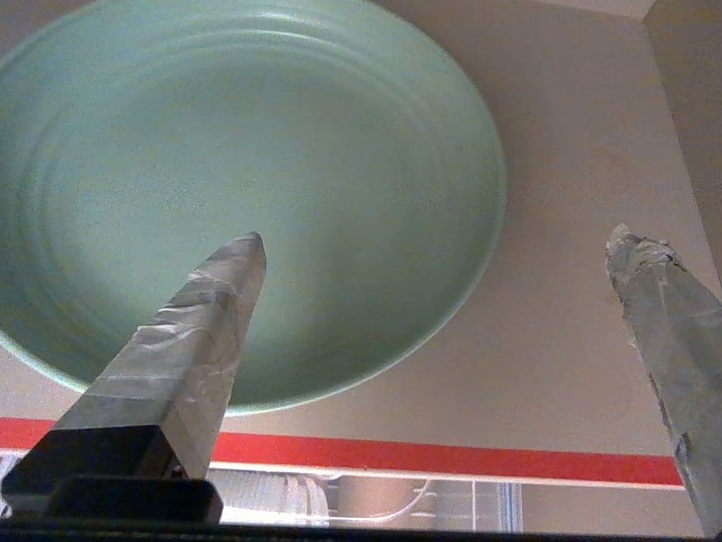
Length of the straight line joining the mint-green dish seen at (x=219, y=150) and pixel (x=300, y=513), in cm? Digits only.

27.0

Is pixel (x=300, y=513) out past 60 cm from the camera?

no

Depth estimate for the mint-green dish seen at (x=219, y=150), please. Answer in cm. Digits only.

22.0

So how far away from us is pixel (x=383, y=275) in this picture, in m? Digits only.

0.197

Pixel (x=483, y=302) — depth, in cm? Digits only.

19.6

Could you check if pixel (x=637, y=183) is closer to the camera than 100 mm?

no

